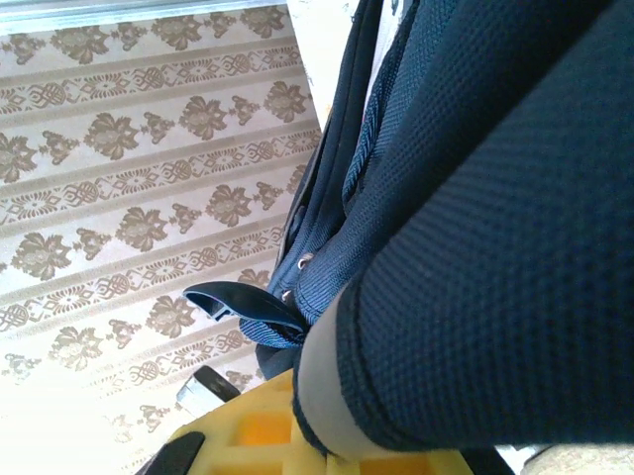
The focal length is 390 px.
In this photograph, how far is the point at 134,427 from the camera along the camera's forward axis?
586mm

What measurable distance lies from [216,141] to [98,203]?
0.641 feet

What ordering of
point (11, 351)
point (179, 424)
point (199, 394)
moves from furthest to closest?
point (179, 424) → point (11, 351) → point (199, 394)

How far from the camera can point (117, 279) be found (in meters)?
0.570

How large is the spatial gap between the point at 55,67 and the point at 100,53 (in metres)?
0.062

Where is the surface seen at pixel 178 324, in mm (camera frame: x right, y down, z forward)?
(-220, 136, 601)

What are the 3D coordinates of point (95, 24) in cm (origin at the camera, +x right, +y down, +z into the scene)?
(-32.0, -30.4, 54.5)

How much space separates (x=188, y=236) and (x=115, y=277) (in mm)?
121

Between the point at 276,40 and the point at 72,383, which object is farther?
the point at 276,40

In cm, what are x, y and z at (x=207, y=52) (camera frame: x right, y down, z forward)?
(-17.5, -28.7, 59.7)

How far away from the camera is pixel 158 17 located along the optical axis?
572 millimetres

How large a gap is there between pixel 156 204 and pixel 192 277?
0.410 feet

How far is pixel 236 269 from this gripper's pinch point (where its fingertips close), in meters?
0.551

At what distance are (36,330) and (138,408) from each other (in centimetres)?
18.5

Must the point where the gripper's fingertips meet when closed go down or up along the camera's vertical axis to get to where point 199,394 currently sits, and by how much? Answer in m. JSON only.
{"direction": "down", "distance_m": 0.087}

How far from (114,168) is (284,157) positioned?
0.258 meters

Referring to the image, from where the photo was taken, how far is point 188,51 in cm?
58.9

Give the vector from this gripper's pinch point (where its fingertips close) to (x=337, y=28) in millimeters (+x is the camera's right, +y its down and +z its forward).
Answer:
(19, -277, 350)

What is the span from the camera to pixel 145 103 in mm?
572

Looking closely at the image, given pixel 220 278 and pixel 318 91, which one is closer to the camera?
pixel 318 91

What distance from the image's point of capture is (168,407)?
0.601 m

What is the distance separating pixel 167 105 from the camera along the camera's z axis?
0.582m

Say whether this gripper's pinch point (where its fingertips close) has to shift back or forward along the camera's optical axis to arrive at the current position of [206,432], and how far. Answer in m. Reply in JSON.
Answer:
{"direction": "back", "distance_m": 0.030}

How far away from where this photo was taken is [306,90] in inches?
25.69

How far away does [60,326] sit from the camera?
1.798ft

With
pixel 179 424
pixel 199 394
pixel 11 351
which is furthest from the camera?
pixel 179 424
